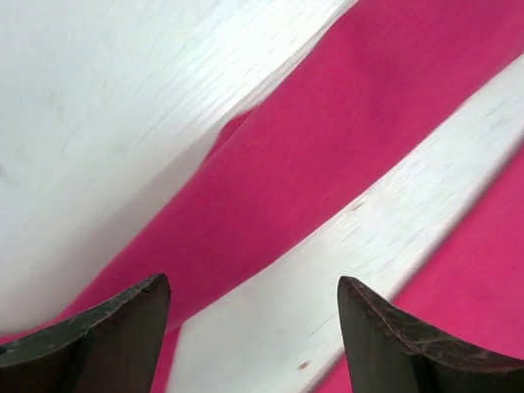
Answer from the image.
Sideways, where's the pink cloth seen at (x=398, y=64) compared to the fingertips?
=> Roughly 7.5cm to the right for the pink cloth seen at (x=398, y=64).
How far should the end effector advance along its axis to be level with the pink cloth seen at (x=398, y=64)?
=> Approx. 12.2cm.
